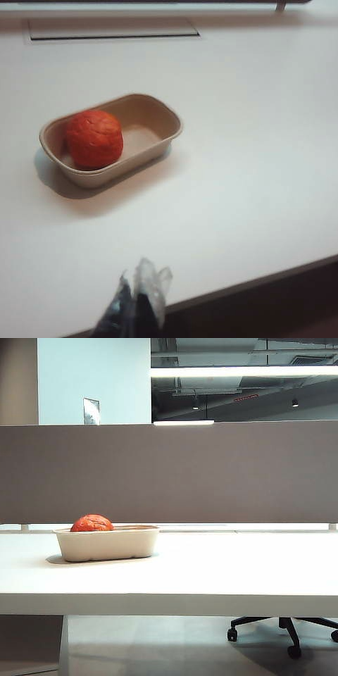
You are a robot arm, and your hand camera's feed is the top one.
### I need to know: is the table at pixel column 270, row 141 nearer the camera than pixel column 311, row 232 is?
no

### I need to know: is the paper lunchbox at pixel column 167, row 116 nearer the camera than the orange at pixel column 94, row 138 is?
no

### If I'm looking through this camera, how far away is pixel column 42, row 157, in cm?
~43.5 cm

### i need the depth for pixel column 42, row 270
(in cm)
~32.9 cm

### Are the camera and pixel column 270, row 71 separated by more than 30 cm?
yes

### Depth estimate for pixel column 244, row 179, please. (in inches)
~18.1 in

